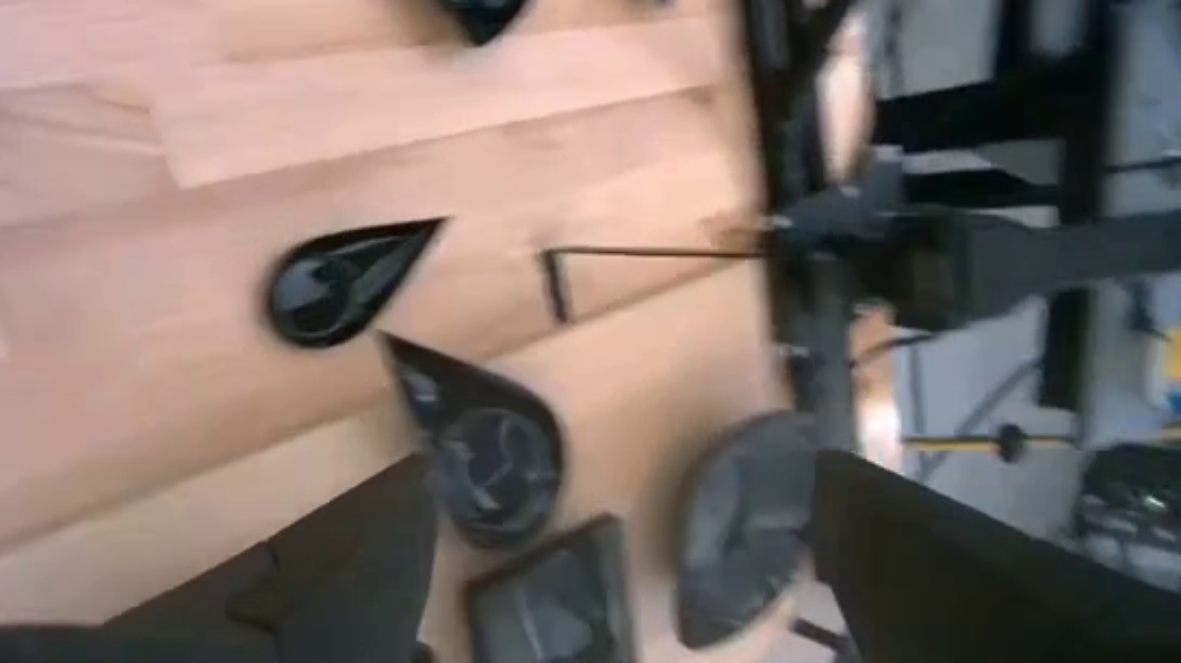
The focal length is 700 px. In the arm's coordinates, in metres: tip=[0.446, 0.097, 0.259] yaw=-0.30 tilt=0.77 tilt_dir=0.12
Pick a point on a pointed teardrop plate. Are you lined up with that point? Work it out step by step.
Pointed teardrop plate: pixel (748, 499)
Spot straight below the gripper: (189, 371)
Offset right in the image ≈ 0.163 m
Offset up in the image ≈ -0.049 m
Image right, in the arm's axes = (cos(yaw), sin(yaw)) = (cos(-0.30), sin(-0.30)) = (0.955, -0.296)
Image up, in the arm's axes = (-sin(yaw), cos(yaw)) = (0.296, 0.955)
Move = offset right · image right + offset up · image up = 0.163 · (0.955, -0.296) + (-0.049) · (0.296, 0.955) = (0.141, -0.095) m
New position = tip + move = (0.446, 0.097) + (0.141, -0.095) = (0.587, 0.002) m
Length of the move = √(0.141² + (-0.095)²) = 0.170 m
Lined up (within 0.02 m)? 0.170 ≥ 0.02, so no
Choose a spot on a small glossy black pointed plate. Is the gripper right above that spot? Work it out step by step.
Small glossy black pointed plate: pixel (339, 276)
Spot straight below the gripper: (189, 371)
Offset right in the image ≈ 0.064 m
Offset up in the image ≈ 0.044 m
Image right, in the arm's axes = (cos(yaw), sin(yaw)) = (cos(-0.30), sin(-0.30)) = (0.955, -0.296)
Image up, in the arm's axes = (-sin(yaw), cos(yaw)) = (0.296, 0.955)
Move = offset right · image right + offset up · image up = 0.064 · (0.955, -0.296) + 0.044 · (0.296, 0.955) = (0.074, 0.023) m
New position = tip + move = (0.446, 0.097) + (0.074, 0.023) = (0.520, 0.120) m
Length of the move = √(0.074² + 0.023²) = 0.077 m
Lined up (within 0.02 m)? 0.077 ≥ 0.02, so no
